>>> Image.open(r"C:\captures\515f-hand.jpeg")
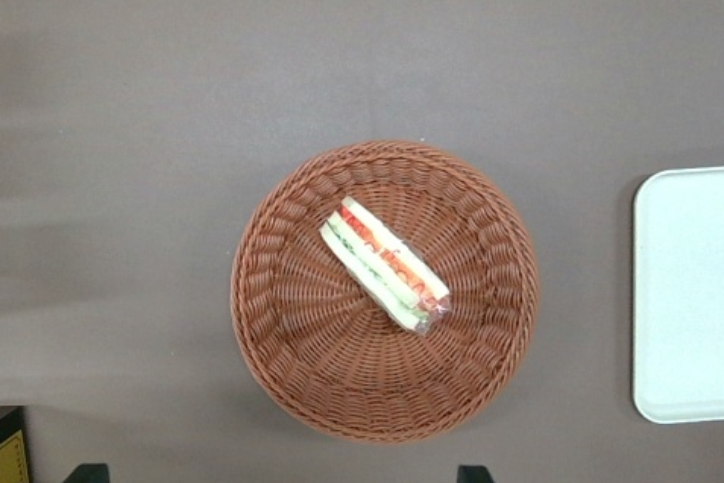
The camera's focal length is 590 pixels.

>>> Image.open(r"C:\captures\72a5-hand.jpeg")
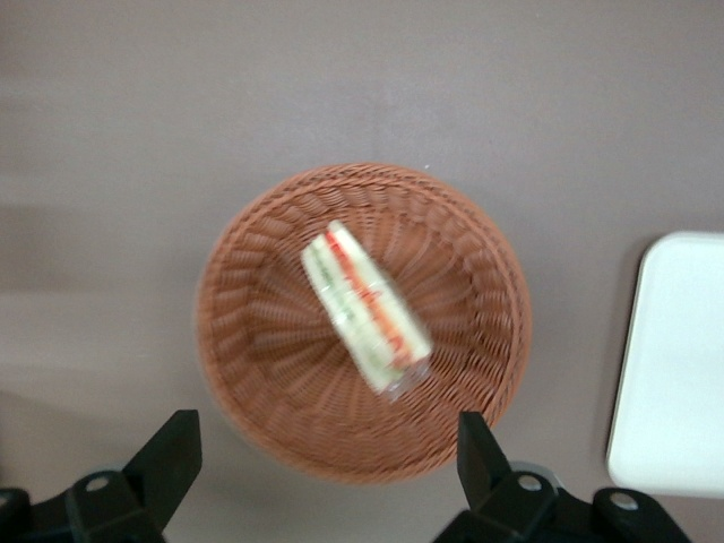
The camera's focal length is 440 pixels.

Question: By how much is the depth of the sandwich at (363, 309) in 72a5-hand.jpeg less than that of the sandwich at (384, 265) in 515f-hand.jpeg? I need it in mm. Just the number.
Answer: 182

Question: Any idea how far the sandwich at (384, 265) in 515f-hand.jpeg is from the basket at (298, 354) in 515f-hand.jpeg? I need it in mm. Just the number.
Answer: 156

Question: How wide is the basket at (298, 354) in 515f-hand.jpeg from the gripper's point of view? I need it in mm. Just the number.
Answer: 290

